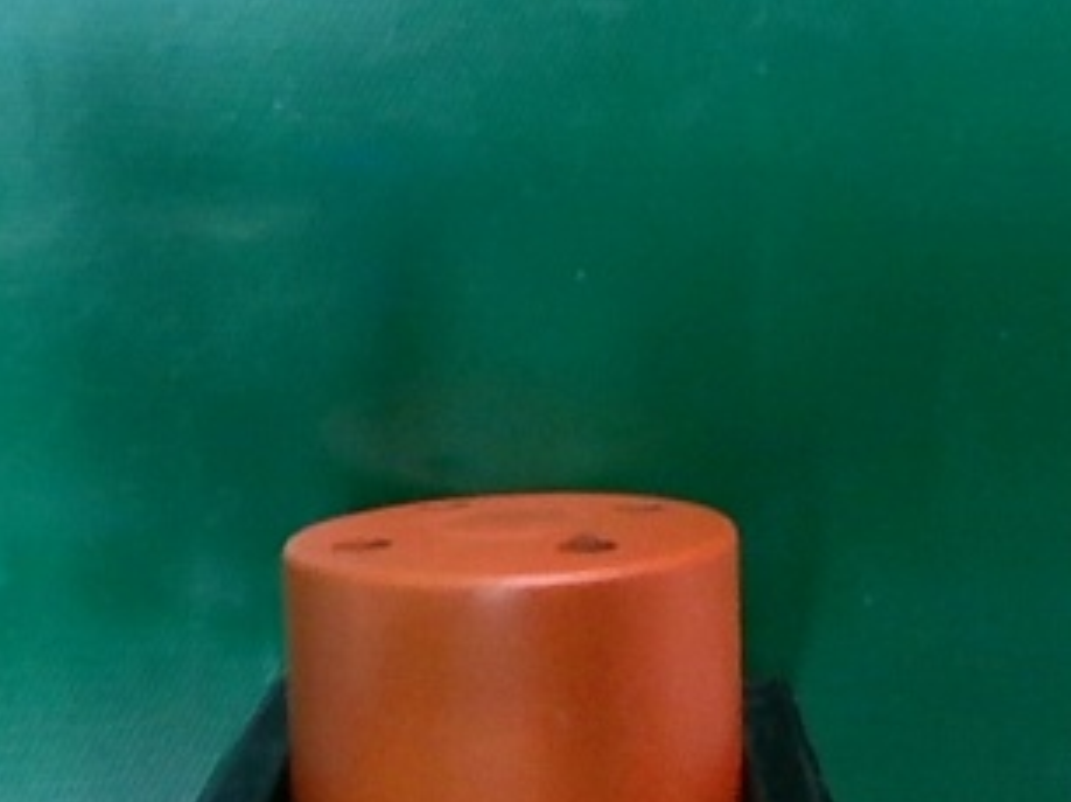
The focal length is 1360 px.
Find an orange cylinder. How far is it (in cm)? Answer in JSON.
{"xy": [512, 660], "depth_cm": 11.2}
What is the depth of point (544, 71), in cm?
14.9
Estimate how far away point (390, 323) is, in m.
0.151
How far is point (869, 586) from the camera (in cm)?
15.9
